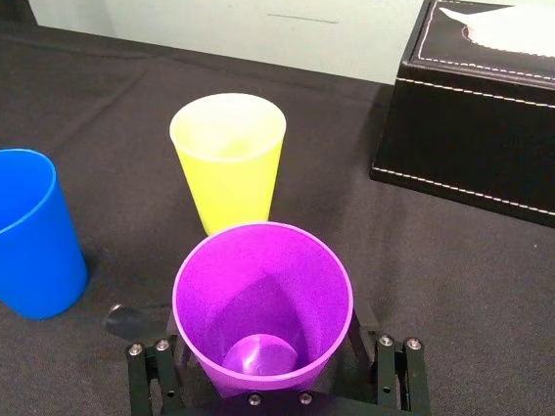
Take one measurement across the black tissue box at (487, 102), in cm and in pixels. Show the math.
Actual span ≈ 13.9 cm
Edge pixels: (461, 202), (514, 4)
Span in pixels = √((514 - 461)² + (202 - 4)²) = 205 px
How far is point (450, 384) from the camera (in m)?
0.188
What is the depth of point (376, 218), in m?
0.268
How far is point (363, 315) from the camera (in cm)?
15.7
